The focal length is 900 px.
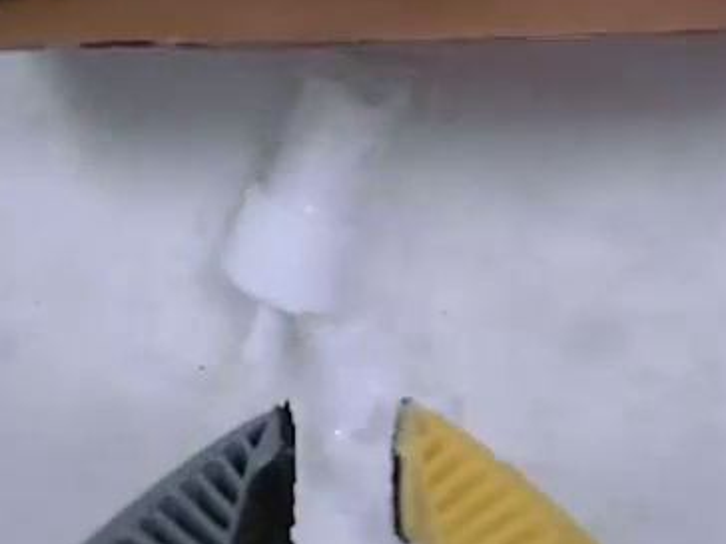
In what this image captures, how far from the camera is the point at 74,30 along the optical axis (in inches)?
4.89

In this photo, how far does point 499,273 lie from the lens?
0.178 meters

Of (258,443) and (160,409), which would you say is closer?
(258,443)

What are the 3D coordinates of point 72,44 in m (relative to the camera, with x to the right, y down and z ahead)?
(-0.038, -0.030, 0.120)

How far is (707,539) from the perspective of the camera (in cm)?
19.9

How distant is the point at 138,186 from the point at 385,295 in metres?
0.053

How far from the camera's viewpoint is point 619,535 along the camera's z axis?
20.0cm

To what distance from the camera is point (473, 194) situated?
17.3cm

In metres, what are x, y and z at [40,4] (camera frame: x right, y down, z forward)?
(-0.050, -0.041, 0.142)

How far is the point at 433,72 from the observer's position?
0.543ft

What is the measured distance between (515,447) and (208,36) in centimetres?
11.3

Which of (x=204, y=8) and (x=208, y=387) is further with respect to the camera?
(x=208, y=387)

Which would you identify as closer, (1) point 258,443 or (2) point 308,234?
(1) point 258,443

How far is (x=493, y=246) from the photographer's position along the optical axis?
0.579 ft

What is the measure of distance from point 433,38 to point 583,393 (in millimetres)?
95

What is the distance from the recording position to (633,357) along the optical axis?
18.4cm

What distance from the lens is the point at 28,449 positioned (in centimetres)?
20.0

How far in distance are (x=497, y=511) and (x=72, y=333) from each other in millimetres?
112

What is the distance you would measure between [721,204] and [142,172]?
111 millimetres

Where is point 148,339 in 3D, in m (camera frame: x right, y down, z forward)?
(-0.045, 0.014, 0.188)

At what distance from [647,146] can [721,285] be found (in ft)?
0.108
